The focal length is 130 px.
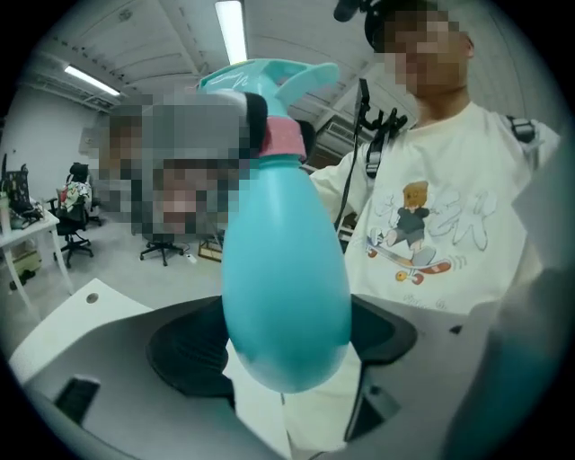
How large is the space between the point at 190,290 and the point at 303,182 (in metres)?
1.94

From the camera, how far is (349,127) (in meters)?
1.98

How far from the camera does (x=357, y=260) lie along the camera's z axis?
0.22m

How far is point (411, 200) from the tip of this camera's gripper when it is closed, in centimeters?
21.3

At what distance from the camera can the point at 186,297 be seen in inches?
50.09

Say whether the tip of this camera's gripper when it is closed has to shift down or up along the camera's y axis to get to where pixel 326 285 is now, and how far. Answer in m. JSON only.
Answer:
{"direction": "up", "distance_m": 0.031}

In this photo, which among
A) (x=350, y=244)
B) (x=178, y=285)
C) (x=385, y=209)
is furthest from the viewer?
(x=178, y=285)

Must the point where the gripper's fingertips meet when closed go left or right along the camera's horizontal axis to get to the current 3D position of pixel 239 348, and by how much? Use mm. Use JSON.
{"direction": "left", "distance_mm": 32}

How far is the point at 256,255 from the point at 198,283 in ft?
6.67

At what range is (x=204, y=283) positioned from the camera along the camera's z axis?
63.66 inches

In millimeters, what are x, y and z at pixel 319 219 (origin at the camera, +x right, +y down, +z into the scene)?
(15, -5, 58)

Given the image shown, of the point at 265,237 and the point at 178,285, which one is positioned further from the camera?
the point at 178,285

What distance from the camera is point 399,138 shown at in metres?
0.20

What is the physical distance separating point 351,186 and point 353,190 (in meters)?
0.01

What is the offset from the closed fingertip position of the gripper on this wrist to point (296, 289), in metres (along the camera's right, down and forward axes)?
(-0.004, -0.031, -0.060)

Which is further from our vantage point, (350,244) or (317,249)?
(350,244)

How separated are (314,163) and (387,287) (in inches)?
130.20

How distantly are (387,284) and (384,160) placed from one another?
239mm

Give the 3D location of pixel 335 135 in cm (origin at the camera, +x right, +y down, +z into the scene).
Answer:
(96.6, -186.9, 225.4)

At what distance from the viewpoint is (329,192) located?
33.2cm

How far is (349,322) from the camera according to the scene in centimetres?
6.1

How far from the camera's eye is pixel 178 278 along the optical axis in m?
1.49

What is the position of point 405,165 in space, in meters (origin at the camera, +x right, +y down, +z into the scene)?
(0.205, -0.112, 0.176)

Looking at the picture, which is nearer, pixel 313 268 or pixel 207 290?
pixel 313 268

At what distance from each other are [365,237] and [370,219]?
0.112 feet

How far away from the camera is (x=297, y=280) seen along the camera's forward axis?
1.97 inches

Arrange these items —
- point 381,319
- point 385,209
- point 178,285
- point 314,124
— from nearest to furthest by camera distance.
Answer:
1. point 381,319
2. point 385,209
3. point 178,285
4. point 314,124
